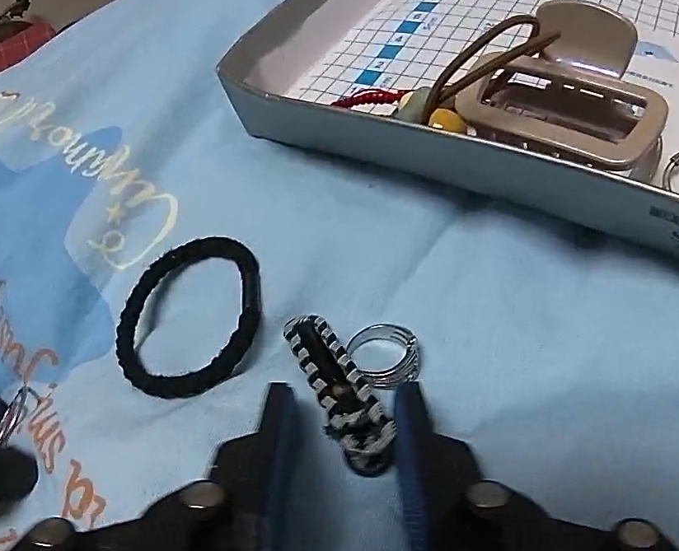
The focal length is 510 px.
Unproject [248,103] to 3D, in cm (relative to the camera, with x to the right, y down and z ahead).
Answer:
(-3.5, -6.6, 18.5)

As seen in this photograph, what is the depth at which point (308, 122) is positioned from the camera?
0.170 m

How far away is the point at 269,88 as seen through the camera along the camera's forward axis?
210 mm

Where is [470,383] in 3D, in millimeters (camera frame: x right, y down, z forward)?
(31, 26, 117)

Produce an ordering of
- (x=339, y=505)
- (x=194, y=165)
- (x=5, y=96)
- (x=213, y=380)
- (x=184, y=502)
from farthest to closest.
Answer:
(x=5, y=96) > (x=194, y=165) > (x=213, y=380) > (x=339, y=505) > (x=184, y=502)

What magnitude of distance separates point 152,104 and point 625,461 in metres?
0.243

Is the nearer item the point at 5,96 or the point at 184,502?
the point at 184,502

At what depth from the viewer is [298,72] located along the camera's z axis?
0.221 meters

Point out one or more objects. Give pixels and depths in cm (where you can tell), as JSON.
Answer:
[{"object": "black-and-white braided keychain strap", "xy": [342, 394], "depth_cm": 11.3}, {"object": "black braided hair tie", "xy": [189, 320]}, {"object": "shallow grey cardboard tray", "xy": [507, 189], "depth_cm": 13.6}]

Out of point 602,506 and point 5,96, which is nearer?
point 602,506

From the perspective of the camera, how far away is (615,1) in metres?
0.190

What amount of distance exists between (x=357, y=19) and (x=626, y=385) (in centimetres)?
21.4

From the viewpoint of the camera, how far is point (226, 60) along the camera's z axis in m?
0.190

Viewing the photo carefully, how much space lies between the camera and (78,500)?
10.5 cm

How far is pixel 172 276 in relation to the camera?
16.6cm

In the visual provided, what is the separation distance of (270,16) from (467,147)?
0.432 ft

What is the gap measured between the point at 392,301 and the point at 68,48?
37.0 cm

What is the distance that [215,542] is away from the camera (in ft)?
0.219
